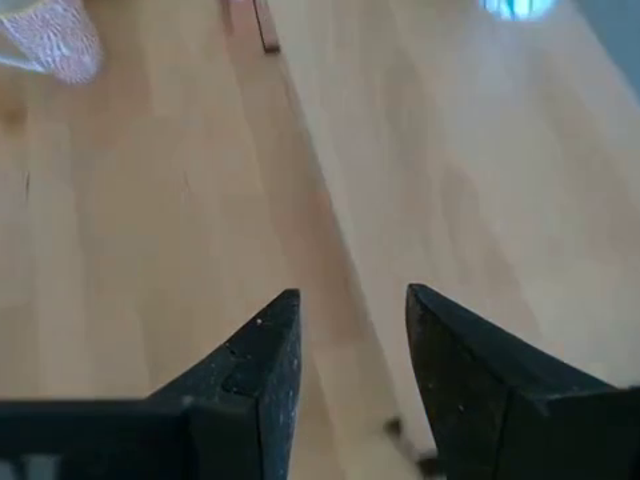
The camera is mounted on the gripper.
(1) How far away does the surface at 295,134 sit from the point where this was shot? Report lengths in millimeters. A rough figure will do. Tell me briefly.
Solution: That's 438 millimeters.
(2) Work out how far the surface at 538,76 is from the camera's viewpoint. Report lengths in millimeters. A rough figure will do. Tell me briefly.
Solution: Depth: 272 millimeters.
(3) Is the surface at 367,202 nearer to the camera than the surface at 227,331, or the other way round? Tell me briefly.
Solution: The surface at 367,202, I think.
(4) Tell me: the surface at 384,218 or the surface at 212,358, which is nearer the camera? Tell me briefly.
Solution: Pretty sure it's the surface at 212,358.
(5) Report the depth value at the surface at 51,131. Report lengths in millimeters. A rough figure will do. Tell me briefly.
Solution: The surface at 51,131 sits about 455 millimeters away.
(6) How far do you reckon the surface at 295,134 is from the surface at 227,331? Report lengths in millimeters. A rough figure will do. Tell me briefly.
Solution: I'd say 204 millimeters.
